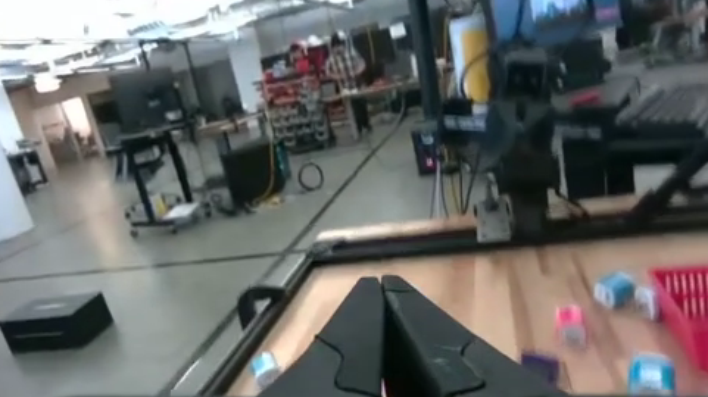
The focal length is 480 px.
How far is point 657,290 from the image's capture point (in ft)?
1.616

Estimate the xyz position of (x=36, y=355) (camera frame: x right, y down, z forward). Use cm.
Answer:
(-176.3, 86.8, 253.1)

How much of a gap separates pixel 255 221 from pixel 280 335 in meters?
3.435

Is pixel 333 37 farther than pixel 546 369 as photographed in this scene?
Yes

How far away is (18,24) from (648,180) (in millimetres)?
5427

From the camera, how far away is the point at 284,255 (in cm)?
314.6

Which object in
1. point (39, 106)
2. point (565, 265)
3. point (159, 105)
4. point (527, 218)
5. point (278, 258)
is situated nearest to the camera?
point (565, 265)

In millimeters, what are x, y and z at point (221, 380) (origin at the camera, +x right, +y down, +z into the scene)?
(-155, 212, 542)

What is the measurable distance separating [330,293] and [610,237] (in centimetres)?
42.1

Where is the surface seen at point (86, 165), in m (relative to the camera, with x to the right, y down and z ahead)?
(-3.035, -0.375, 5.272)

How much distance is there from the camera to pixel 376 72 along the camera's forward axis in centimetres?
517.4

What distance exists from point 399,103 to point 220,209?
89.90 inches

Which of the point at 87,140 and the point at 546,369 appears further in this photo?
the point at 87,140

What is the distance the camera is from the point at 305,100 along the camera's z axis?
515.6 centimetres

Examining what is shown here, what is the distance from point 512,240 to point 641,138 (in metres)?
0.404

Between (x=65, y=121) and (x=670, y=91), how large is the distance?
5.546m

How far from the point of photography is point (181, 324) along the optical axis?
8.293 ft

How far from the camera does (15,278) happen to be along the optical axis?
12.566 feet

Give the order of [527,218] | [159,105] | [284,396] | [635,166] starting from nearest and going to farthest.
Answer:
1. [284,396]
2. [527,218]
3. [635,166]
4. [159,105]

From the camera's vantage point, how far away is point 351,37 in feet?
16.661

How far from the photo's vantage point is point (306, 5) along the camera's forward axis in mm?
5077

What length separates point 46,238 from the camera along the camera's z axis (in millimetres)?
4710

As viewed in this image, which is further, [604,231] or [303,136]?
[303,136]
